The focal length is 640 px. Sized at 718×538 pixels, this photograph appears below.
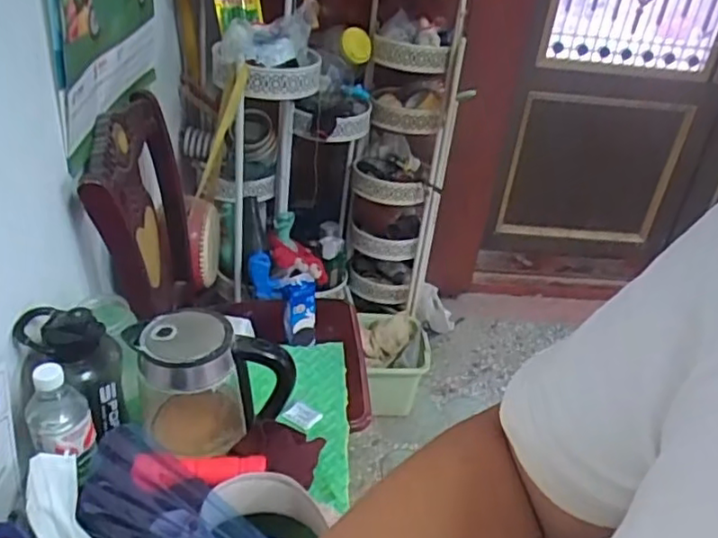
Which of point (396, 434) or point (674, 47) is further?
point (674, 47)

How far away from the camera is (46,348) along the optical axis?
0.798 metres

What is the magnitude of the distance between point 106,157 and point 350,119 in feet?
2.446

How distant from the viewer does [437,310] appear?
2.129 metres

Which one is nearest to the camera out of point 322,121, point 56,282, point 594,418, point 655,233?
point 594,418

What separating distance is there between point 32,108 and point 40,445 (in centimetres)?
45.3

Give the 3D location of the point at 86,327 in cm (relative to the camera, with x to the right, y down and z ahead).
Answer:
(-35.0, 7.5, 81.7)

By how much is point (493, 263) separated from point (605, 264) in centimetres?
44.3

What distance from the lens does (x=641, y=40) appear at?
220.7 centimetres

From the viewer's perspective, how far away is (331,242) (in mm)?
1942

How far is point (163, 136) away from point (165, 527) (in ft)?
2.681

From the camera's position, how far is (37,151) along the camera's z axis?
0.904 m

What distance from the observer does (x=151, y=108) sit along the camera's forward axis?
118.3 centimetres

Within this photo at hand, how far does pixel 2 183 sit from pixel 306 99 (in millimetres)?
776

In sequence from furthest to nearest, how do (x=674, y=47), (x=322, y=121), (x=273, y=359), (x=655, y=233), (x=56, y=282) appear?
1. (x=655, y=233)
2. (x=674, y=47)
3. (x=322, y=121)
4. (x=56, y=282)
5. (x=273, y=359)

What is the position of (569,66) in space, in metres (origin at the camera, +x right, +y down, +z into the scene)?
(0.733, -0.708, 2.217)

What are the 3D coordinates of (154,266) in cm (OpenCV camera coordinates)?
(-39.2, -0.4, 121.8)

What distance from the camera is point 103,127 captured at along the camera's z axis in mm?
1015

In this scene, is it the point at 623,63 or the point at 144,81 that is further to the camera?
the point at 623,63

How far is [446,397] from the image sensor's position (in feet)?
6.375

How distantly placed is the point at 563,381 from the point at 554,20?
223.3 centimetres

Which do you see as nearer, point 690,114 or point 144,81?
point 144,81

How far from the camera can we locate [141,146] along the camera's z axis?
3.770 ft
